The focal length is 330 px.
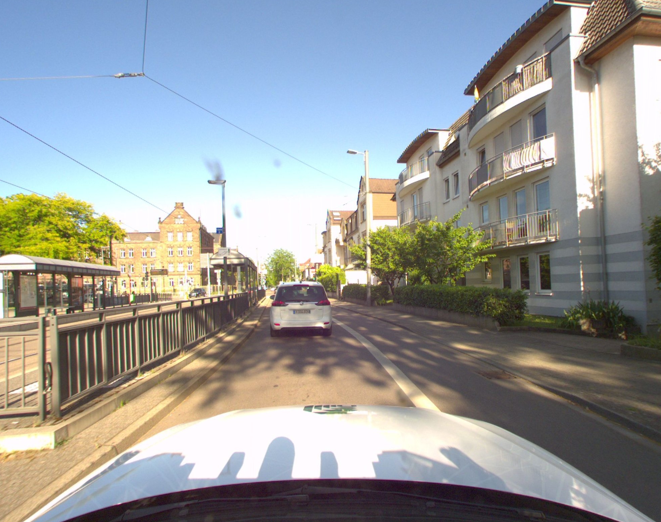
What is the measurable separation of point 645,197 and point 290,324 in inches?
445

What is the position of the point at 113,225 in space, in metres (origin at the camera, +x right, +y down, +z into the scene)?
(-26.80, -4.25, 39.96)

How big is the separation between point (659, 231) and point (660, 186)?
7.13m

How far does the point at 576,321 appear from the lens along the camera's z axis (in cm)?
960

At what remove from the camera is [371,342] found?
27.5 feet

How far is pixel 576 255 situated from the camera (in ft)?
37.2

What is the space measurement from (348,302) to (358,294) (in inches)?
84.1

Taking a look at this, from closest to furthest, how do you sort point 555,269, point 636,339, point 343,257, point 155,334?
point 155,334 < point 636,339 < point 555,269 < point 343,257

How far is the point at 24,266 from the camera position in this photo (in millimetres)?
14743

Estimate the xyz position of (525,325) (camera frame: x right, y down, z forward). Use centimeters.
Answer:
(546, 182, 916)

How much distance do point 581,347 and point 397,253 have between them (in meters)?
10.6

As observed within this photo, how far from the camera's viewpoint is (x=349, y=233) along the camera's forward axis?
4900 centimetres

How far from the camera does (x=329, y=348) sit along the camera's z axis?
762 centimetres

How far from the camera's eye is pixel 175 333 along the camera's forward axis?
220 inches

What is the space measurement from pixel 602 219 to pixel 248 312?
13951 mm

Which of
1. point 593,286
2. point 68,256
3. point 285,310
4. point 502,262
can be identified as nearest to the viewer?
point 285,310

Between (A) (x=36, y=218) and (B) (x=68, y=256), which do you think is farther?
(A) (x=36, y=218)

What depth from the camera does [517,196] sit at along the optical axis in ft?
47.1

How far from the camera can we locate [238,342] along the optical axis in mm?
7858

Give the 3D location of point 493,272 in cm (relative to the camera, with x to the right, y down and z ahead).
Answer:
(771, 57, 1553)

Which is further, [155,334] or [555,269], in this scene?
[555,269]

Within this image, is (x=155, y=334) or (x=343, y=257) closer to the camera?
(x=155, y=334)

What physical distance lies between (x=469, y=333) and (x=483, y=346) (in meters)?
1.54
